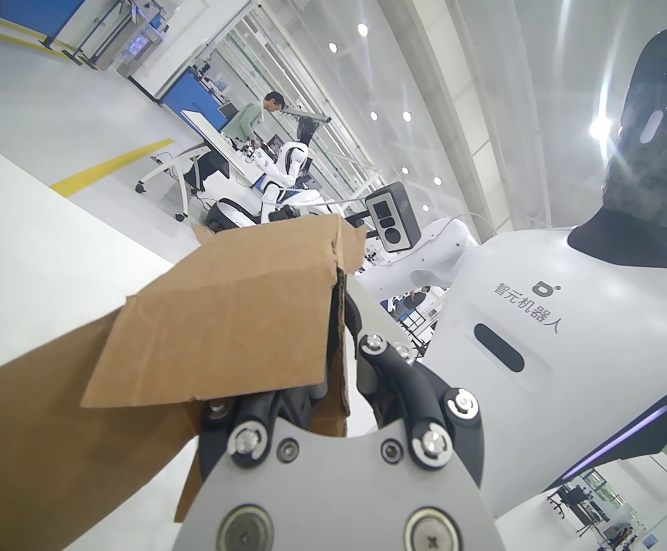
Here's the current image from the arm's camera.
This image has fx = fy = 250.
Q1. point (523, 325) or point (353, 462) nearer to camera
A1. point (353, 462)

Q2. point (555, 480) or point (596, 334) nearer to camera
A2. point (596, 334)

Q3. point (221, 74) or point (177, 69) nearer to camera
A3. point (177, 69)

Q4. How far is point (164, 21) from where the picture was taken (inches)?
A4. 143.8

Q5. dist point (353, 462) to point (523, 325) (inches)?
A5. 10.9

